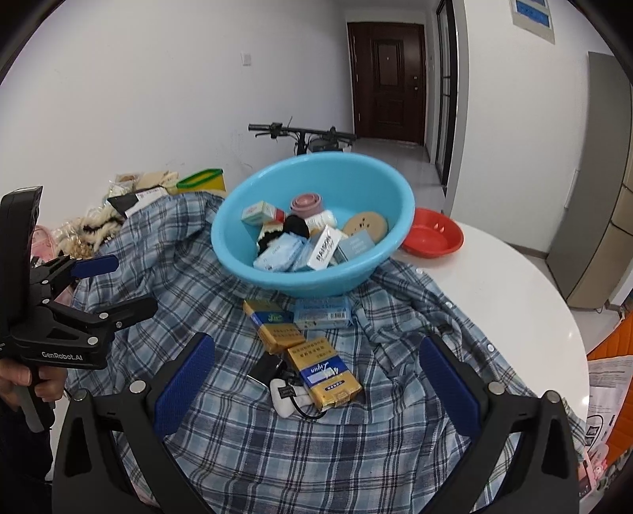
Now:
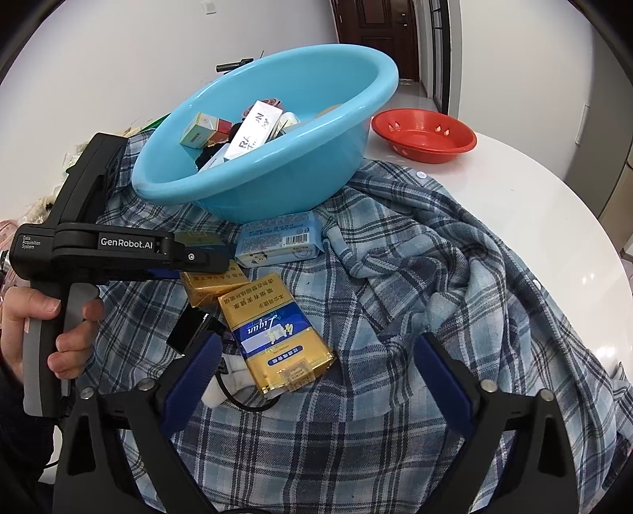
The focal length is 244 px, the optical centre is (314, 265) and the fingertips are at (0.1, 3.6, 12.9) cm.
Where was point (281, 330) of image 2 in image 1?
[331, 371]
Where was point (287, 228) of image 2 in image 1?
[330, 307]
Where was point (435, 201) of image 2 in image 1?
[426, 295]
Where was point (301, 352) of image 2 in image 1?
[343, 384]
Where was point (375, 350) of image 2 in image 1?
[385, 383]
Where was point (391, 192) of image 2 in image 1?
[398, 286]
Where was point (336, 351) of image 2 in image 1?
[362, 384]
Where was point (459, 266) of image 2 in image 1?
[436, 337]
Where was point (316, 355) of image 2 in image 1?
[352, 386]
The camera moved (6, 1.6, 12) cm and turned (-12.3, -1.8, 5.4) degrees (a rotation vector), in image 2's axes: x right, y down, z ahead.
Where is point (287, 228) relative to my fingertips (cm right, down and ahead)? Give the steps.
Match in image 1: (330, 307)
Lens distortion: small
Corrected for the turn = (330, 307) rotated by (12.3, 1.8, -5.4) degrees = (339, 252)
Parallax in x = 339 − 287 = 52 px
Pixels from centre = 339 − 314 = 25 px
Depth = (focal length × move right − pixels from centre × move ahead) / parallax = (244 × 6 − 25 × 12) / 52 = (1464 − 300) / 52 = 1164 / 52 = 22.4 cm
Right of the camera = (x − centre x) × depth / focal length = (287 − 314) × 22.4 / 244 = -2.5 cm
Down from the camera = (y − centre y) × depth / focal length = (228 − 265) × 22.4 / 244 = -3.4 cm
From the fingertips = (right, down, depth) − fingertips = (-2.5, -3.4, 22.4) − (0.1, 3.6, 12.9) = (-2.6, -7.0, 9.5) cm
Between the fingers? no
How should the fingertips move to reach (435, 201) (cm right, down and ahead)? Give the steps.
Match in image 1: (426, 295)
Lens distortion: too large to triangulate
Estimated depth ≈ 19.3 cm
Right of the camera ≈ 10.8 cm
Down from the camera ≈ -5.6 cm
From the fingertips = (right, down, depth) − fingertips = (10.8, -5.6, 19.3) − (0.1, 3.6, 12.9) = (10.7, -9.2, 6.4) cm
Between the fingers? no
